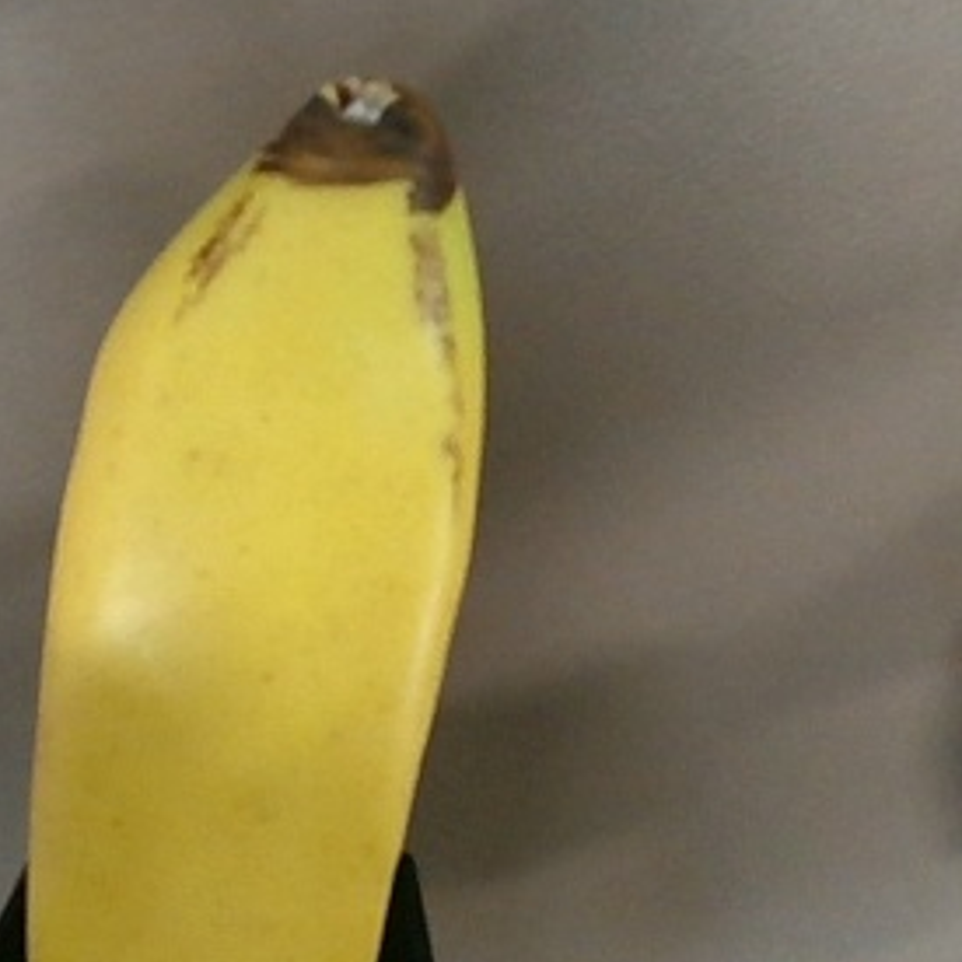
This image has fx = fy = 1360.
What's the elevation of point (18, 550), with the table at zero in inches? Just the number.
0.0

